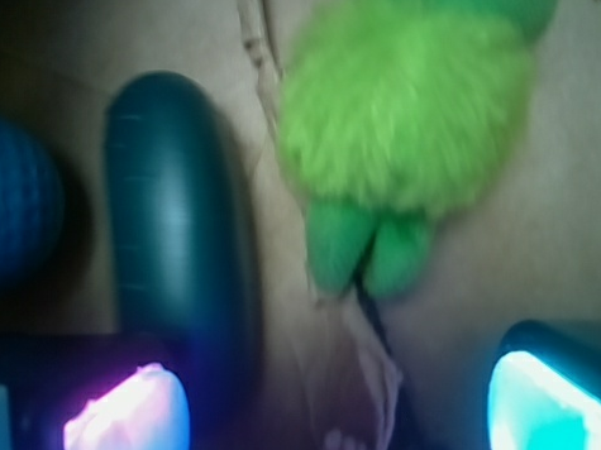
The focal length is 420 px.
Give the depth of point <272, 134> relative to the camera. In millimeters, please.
100 millimeters

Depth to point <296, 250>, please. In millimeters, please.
99 millimeters

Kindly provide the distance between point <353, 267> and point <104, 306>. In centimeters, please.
6.3 centimeters

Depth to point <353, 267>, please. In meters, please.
0.091 meters

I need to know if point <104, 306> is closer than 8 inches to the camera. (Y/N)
Y

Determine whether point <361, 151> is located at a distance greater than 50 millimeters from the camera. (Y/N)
Y

